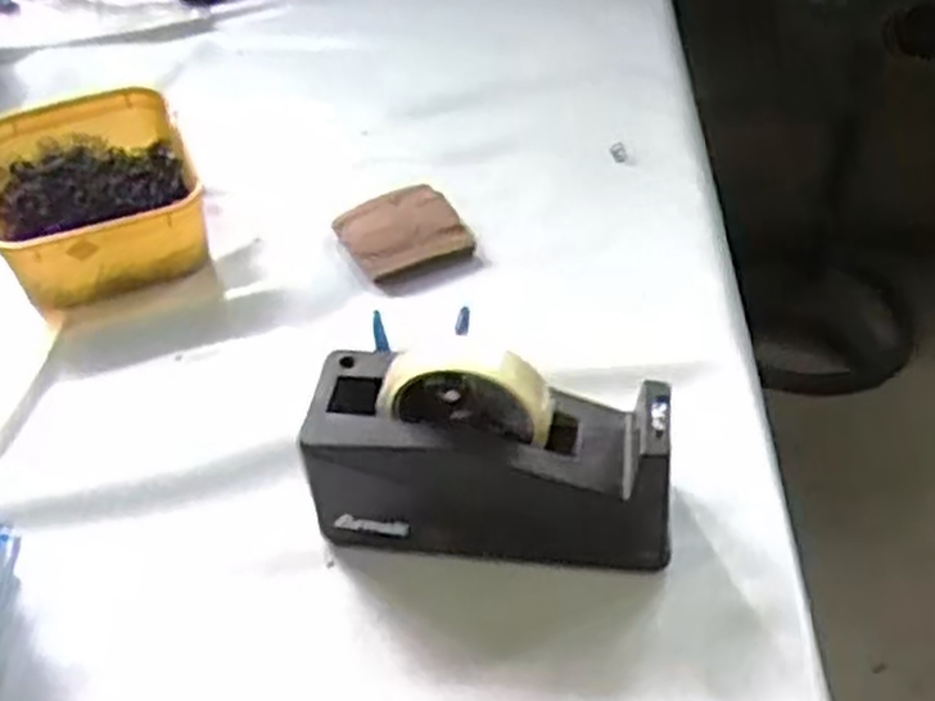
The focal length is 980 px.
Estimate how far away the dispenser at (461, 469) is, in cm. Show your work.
Edges: (299, 443), (670, 476)
Real span: about 20.9 cm
Apparent span = sqrt((670 - 299)^2 + (476 - 443)^2) = 372 px
Depth = focal length * real span / apparent span = 980 * 20.9 / 372 = 55.1 cm
